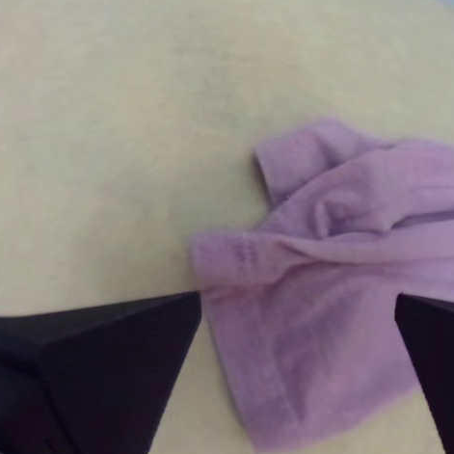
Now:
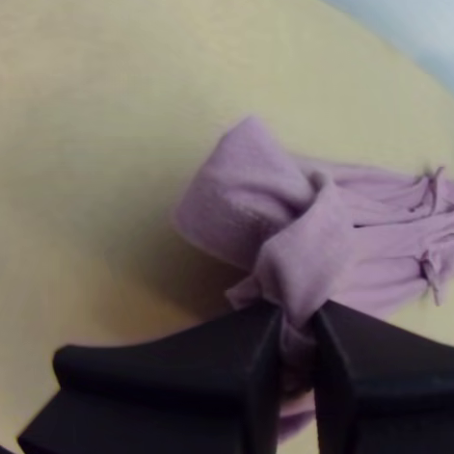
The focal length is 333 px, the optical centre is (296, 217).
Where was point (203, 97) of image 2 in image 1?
[188, 114]
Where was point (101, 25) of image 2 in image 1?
[57, 66]
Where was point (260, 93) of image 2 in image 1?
[274, 92]
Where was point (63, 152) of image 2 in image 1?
[20, 217]
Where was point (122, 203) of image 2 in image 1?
[89, 269]
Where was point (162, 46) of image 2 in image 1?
[128, 67]
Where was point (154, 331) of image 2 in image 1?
hidden
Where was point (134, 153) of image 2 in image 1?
[98, 204]
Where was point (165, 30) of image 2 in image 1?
[132, 48]
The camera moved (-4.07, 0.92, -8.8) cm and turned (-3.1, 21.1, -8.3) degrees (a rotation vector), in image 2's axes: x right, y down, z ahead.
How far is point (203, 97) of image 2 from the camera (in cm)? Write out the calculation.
In image 1: (188, 114)
Lens distortion: too large to triangulate
Estimated depth: about 22.5 cm
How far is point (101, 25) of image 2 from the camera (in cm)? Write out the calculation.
In image 1: (57, 66)
Lens distortion: too large to triangulate
Estimated depth: about 17.1 cm
